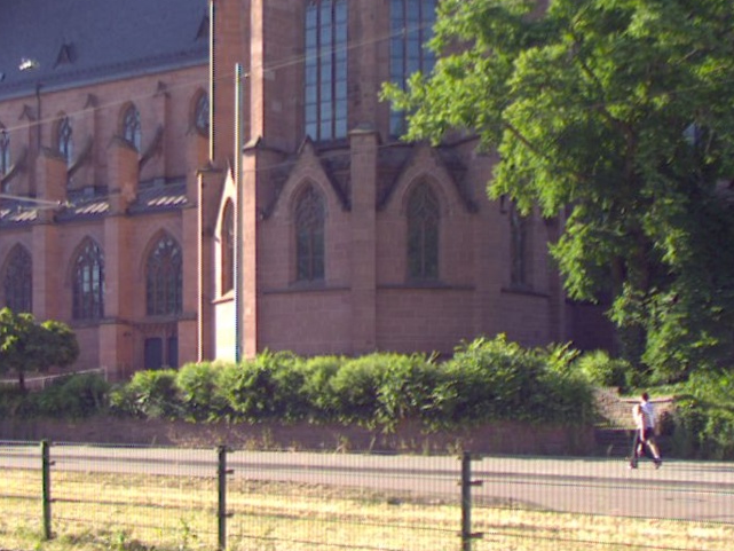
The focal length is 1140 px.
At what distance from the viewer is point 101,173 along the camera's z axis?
67251 mm

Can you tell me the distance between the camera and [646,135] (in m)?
34.3

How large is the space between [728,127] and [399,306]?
14621 millimetres

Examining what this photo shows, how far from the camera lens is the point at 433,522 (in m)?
9.51

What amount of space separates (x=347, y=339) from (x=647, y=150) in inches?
413

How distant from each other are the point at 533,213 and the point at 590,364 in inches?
610

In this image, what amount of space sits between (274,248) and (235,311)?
3.42m

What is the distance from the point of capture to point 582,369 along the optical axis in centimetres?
3341

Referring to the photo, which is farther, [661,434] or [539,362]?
[539,362]

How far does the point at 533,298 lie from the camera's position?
47.8 metres

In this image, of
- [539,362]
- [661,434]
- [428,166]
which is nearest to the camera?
[661,434]

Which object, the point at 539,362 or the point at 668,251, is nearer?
the point at 539,362

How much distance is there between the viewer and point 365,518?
998 cm

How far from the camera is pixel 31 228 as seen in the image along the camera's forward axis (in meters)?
64.5

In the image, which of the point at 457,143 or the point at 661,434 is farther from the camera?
the point at 457,143

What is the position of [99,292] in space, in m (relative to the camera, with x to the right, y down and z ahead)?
(-14.94, 0.89, 62.55)

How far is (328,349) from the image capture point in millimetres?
37542

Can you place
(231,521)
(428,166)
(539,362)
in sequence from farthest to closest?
(428,166)
(539,362)
(231,521)

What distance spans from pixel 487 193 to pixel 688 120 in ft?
35.2

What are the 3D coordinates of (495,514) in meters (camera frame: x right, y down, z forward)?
(1.17, 2.16, 10.68)

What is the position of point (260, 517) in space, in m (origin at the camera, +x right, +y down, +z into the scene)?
(-0.98, 2.16, 10.36)

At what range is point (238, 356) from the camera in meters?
38.0

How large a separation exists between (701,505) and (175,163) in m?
55.1
